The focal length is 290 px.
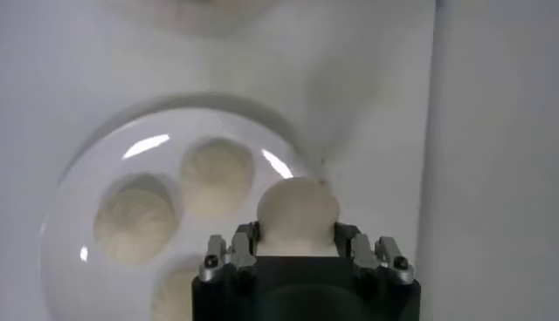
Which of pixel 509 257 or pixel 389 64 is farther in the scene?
pixel 389 64

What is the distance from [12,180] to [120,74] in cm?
15.8

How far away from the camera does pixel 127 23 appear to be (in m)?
0.326

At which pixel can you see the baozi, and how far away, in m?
(295, 209), 0.224 m

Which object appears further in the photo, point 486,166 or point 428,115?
point 428,115

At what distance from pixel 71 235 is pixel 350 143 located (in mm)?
336

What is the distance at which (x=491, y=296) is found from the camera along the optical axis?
31.9 centimetres

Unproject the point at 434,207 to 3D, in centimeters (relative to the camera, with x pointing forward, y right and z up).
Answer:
(38.6, 20.6, -6.2)

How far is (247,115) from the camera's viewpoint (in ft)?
1.153

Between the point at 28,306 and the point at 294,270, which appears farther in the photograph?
the point at 28,306

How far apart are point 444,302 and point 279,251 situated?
0.903 ft

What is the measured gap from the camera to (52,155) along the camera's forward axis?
12.21 inches

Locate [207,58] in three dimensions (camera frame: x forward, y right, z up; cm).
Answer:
(34.3, -9.1, 12.4)

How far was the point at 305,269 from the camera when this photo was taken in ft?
0.506

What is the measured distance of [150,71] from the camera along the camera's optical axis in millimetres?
331

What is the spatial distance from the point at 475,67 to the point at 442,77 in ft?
0.137

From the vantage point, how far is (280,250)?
22.2cm

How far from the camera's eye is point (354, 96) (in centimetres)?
37.9
